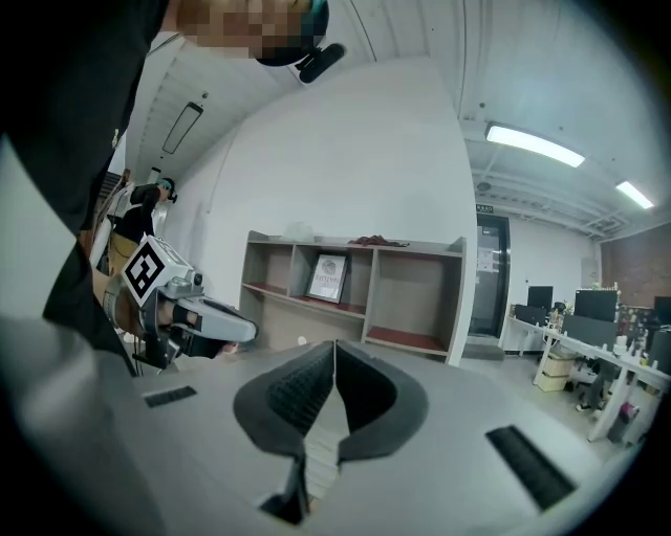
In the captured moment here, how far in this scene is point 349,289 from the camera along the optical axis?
629 mm

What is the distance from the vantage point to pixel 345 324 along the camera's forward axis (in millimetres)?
616

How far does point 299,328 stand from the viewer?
706mm

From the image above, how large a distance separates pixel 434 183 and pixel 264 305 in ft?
3.244

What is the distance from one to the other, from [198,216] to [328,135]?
1641 mm

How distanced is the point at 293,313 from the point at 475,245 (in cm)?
81.0

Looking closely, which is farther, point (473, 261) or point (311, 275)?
point (311, 275)

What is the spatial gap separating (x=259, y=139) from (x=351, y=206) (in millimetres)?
1179

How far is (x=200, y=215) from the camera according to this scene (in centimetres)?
137.7

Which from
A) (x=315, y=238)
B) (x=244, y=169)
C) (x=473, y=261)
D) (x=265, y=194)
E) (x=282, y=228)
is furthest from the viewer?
(x=244, y=169)

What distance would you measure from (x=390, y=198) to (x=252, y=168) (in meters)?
1.093

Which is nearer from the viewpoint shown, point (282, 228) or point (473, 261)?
point (473, 261)

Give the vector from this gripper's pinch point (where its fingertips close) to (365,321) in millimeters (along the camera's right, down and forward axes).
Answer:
(99, 117, 352)

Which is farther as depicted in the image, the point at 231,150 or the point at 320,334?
the point at 231,150

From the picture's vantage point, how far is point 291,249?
0.754m

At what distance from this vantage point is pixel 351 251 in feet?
1.922

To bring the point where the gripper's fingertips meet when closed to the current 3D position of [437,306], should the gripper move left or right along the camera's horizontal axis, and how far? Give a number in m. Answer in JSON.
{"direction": "right", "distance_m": 0.364}

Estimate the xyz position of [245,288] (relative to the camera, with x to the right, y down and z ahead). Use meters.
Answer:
(-0.449, 0.114, 0.732)

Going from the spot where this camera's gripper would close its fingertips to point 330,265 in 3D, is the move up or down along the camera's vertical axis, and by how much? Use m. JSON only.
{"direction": "up", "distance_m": 0.055}

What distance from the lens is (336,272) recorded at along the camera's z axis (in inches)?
24.68

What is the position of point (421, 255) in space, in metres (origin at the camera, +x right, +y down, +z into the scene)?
(0.267, -0.031, 0.449)

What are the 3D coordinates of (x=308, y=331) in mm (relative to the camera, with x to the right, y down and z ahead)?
(-119, 299, 684)

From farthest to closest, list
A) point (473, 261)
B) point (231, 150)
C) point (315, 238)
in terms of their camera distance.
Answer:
point (231, 150) → point (315, 238) → point (473, 261)

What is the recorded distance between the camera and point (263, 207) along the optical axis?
901 mm

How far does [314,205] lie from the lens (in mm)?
740

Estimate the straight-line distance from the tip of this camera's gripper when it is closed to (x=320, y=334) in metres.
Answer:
0.608

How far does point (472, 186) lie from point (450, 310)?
18.91 inches
